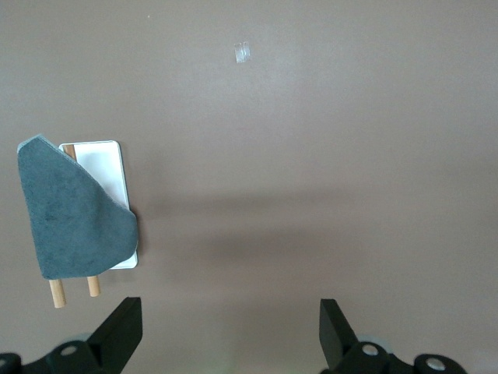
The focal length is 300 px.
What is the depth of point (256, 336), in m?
0.60
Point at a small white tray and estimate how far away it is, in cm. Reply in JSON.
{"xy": [99, 157], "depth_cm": 52.8}
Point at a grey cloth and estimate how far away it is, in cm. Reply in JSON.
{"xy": [83, 233], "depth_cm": 42.4}
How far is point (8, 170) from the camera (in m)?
0.54
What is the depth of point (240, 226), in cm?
55.6
